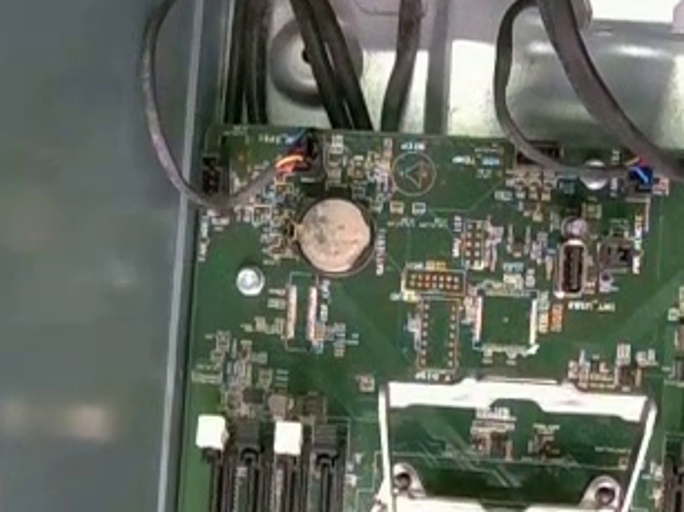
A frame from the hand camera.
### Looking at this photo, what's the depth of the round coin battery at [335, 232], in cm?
24.2

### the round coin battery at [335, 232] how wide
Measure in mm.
19

